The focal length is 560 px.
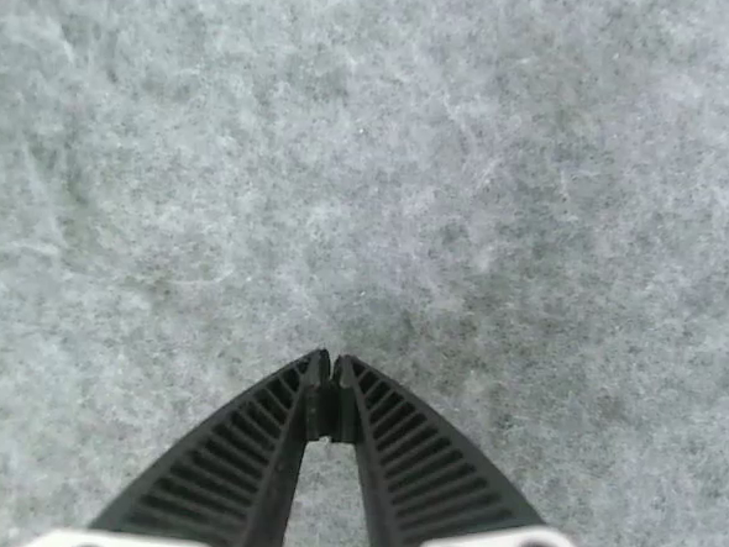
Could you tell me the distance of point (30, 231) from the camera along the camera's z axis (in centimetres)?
14.9

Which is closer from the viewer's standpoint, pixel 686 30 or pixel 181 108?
pixel 181 108

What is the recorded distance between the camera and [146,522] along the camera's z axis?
0.264 feet

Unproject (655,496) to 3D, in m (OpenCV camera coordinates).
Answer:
(0.085, 0.066, 0.167)

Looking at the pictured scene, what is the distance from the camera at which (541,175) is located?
6.70 inches

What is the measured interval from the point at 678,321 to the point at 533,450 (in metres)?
0.060

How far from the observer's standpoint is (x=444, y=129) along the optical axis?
16.7 cm

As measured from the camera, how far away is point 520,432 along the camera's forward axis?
0.163m

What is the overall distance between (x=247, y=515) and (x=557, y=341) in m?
0.112

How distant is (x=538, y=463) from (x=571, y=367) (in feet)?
0.097

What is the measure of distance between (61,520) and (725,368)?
19.4 centimetres

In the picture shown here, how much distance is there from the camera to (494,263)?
166mm

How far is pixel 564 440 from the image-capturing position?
0.165 metres

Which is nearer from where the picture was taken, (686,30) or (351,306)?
(351,306)

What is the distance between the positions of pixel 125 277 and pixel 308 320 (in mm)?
51

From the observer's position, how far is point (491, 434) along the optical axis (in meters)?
0.162

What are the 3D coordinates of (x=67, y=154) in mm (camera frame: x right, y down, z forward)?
(-81, -32, 152)

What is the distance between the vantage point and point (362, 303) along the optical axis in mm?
159

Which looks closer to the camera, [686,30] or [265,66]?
[265,66]

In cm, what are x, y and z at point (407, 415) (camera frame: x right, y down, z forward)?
(0.8, 2.8, 11.2)

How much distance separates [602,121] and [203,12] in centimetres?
12.3
